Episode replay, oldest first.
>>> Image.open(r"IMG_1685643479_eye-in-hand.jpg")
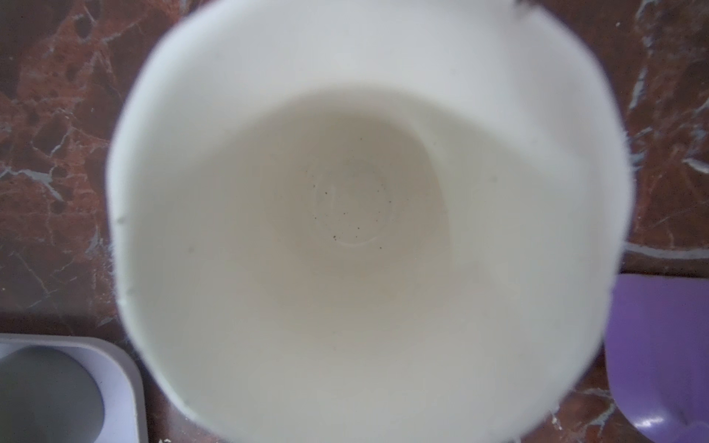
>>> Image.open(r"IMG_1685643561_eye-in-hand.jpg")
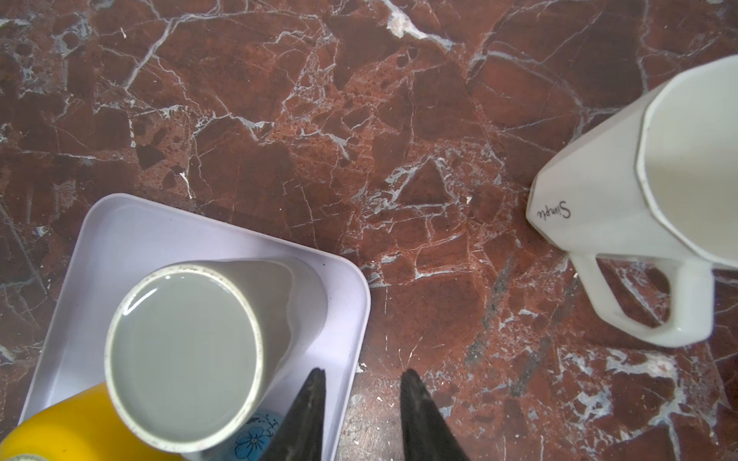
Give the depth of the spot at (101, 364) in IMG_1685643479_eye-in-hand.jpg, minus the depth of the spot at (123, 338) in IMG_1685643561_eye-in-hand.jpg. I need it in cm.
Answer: 5.1 cm.
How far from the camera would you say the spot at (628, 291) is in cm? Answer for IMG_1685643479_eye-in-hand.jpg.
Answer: ~14.6 cm.
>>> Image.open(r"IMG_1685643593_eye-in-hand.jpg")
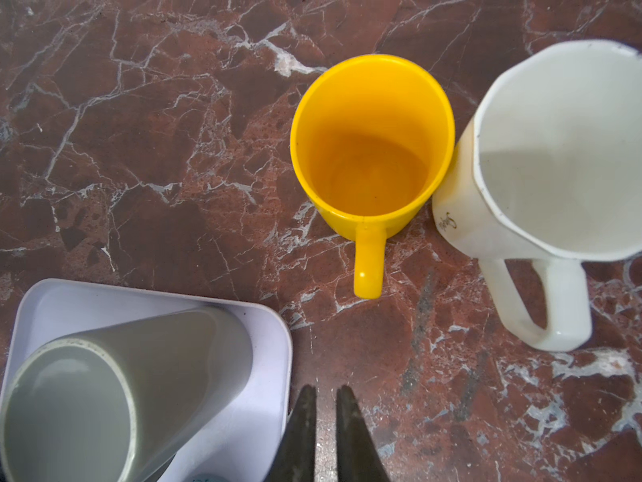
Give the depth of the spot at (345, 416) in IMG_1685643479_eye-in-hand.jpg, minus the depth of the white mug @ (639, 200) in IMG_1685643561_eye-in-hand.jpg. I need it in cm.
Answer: -5.8 cm.
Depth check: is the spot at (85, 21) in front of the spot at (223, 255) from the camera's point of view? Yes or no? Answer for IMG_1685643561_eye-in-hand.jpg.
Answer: No.
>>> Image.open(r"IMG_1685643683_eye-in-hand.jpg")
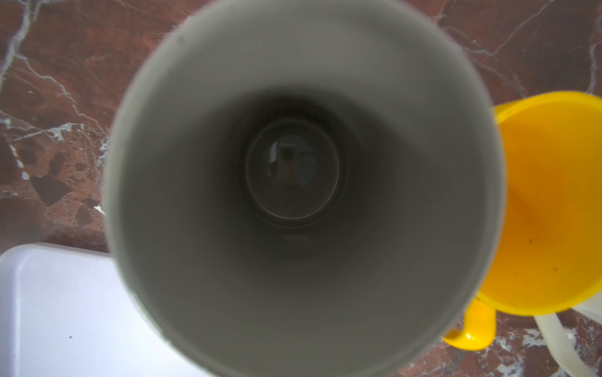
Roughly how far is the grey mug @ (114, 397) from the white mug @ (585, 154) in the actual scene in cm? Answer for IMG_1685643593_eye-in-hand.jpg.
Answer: ~25.4 cm.
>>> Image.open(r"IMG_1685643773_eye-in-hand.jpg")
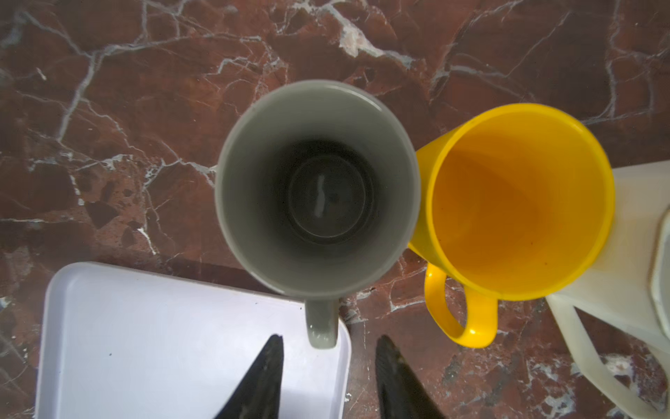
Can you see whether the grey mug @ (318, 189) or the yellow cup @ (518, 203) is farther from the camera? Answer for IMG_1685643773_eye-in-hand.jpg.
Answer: The grey mug.
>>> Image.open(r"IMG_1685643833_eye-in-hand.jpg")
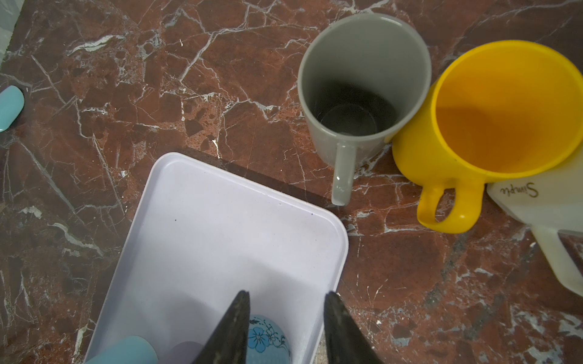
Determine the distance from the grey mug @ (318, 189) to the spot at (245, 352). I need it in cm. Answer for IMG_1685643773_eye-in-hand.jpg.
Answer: ~15.2 cm.
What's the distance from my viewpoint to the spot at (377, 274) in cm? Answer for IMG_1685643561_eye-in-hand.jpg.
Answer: ~22.5 cm.
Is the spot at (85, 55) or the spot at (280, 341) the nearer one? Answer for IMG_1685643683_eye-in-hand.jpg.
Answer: The spot at (280, 341).
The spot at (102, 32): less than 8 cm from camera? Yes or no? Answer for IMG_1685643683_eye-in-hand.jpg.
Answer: No.
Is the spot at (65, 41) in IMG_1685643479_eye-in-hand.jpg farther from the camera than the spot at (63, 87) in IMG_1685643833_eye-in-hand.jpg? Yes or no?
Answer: No.
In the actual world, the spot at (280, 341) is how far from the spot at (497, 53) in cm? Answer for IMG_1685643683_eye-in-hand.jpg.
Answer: ~24.1 cm.
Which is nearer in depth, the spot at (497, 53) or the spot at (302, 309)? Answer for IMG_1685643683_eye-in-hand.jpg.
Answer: The spot at (302, 309).
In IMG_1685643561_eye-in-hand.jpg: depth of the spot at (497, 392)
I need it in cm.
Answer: ~20.9 cm.
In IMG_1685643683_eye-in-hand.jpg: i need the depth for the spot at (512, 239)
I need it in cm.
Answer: ~11.8 cm.
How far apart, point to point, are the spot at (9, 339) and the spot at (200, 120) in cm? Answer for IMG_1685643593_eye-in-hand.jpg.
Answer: ~28.2 cm.
